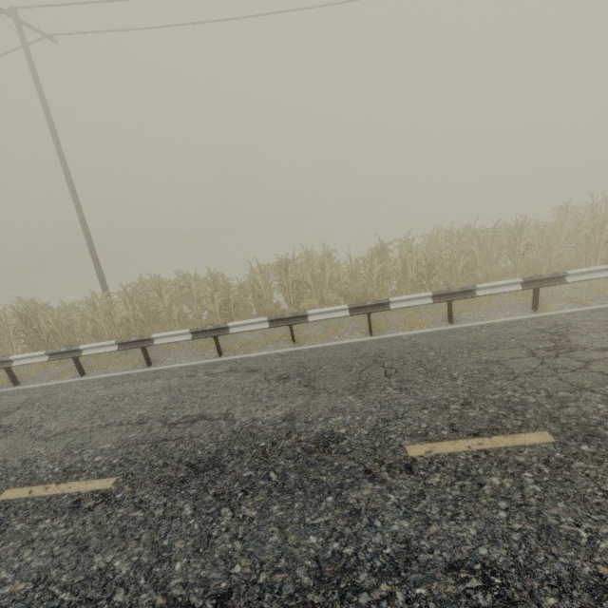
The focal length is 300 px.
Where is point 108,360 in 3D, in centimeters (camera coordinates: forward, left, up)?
(935, 601, -174)

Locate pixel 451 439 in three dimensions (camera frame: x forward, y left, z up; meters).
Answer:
(4.00, -1.94, -1.78)

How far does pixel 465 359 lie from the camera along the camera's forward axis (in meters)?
5.72

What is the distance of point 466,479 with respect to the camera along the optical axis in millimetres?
3451

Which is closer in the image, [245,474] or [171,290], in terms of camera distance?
[245,474]

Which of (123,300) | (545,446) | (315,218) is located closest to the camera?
(545,446)

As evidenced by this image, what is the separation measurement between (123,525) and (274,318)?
15.4ft

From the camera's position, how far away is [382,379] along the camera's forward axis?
5.56m

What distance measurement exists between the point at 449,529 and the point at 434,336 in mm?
4412

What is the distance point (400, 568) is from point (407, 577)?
0.26 feet

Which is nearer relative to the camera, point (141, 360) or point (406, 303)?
point (406, 303)

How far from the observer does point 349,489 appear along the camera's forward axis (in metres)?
3.58

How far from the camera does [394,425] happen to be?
442 cm

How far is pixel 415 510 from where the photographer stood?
3225mm

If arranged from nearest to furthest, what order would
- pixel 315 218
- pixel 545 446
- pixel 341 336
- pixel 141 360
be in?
1. pixel 545 446
2. pixel 341 336
3. pixel 141 360
4. pixel 315 218

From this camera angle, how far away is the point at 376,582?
8.86ft

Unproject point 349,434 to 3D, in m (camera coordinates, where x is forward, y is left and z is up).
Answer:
(4.39, -0.65, -1.89)

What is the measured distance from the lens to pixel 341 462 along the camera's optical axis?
3959 millimetres

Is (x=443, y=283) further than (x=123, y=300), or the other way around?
(x=443, y=283)
